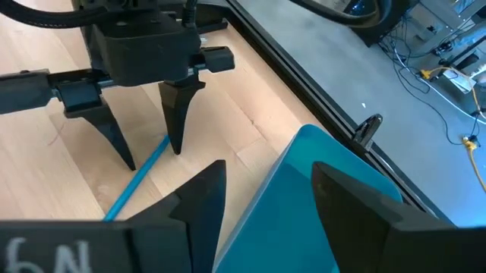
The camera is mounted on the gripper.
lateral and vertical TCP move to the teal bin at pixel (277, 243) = right 2.3cm; down 12.6cm
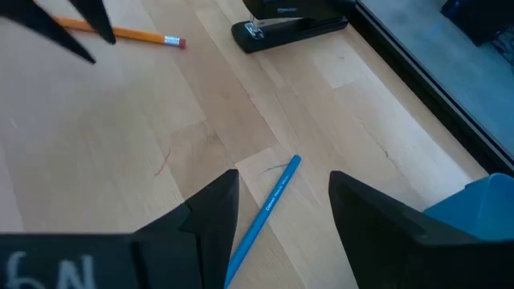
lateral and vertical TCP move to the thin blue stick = left 1.8cm; down 7.1cm
